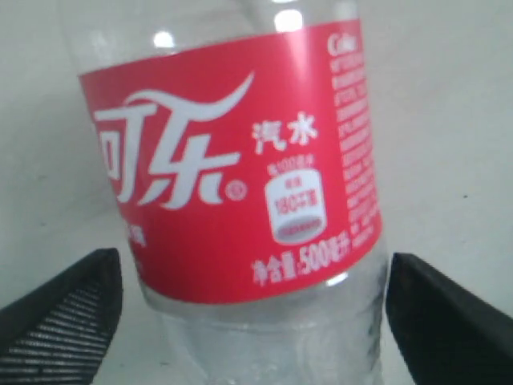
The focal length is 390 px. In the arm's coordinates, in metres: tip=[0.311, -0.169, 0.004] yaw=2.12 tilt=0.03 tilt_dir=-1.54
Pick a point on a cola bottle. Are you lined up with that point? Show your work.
Cola bottle: at (232, 176)
Going straight down, the gripper lands at: (260, 279)
Error right in the picture ~ -0.004 m
Error up in the picture ~ 0.047 m
Picture right, in the arm's axes = (cos(yaw), sin(yaw)) = (cos(2.12), sin(2.12)) = (-0.522, 0.853)
Picture up, in the arm's axes = (-sin(yaw), cos(yaw)) = (-0.853, -0.522)
Move = error right * picture right + error up * picture up = -0.004 * (-0.522, 0.853) + 0.047 * (-0.853, -0.522) = (-0.038, -0.028) m
Target = tip + move = (0.311, -0.169) + (-0.038, -0.028) = (0.273, -0.197) m
Distance to move = sqrt((-0.038)**2 + (-0.028)**2) = 0.047 m
Lined up (within 0.02 m)? 0.047 >= 0.02, so no
